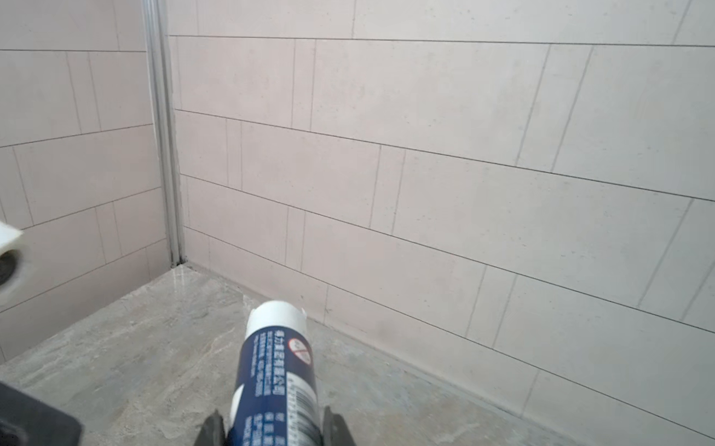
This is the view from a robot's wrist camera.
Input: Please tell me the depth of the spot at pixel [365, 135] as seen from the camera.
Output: 0.585 meters.
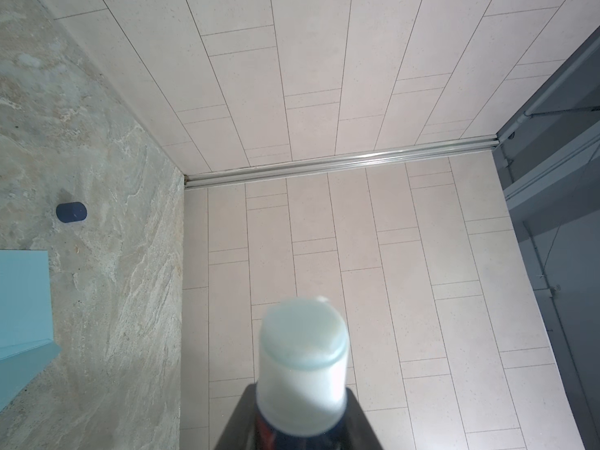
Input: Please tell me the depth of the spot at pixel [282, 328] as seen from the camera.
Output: 0.065 meters.
